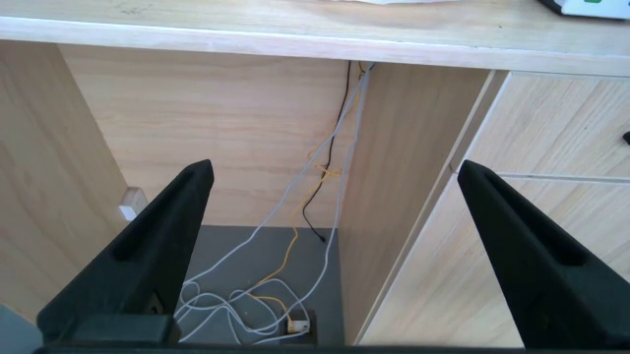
Input: Is the surface at 382,54 further away from the camera than the surface at 18,250?
[A] No
[B] Yes
Output: [A]
Input: From where the camera is, is the surface at 475,276 the more distant one compared to the surface at 248,175?
[A] Yes
[B] No
Output: [B]
Input: What is the depth separation between the surface at 530,82 and the surface at 389,310, the farther of the two?
[A] 167.2 centimeters
[B] 81.7 centimeters
[C] 19.5 centimeters
[D] 39.9 centimeters
Output: [D]
Input: If you stretched a string from the surface at 382,54 straight to the surface at 248,175, how long would it be?
[A] 88.0 centimeters
[B] 166.9 centimeters
[C] 316.3 centimeters
Output: [A]
Input: In this picture, how far from the camera is the surface at 402,104?
[A] 233.4 centimeters
[B] 115.8 centimeters
[C] 28.5 centimeters
[D] 57.5 centimeters
Output: [D]
Input: The surface at 402,104 to the surface at 530,82, how far?
[A] 29.5 centimeters
[B] 51.0 centimeters
[C] 88.0 centimeters
Output: [A]
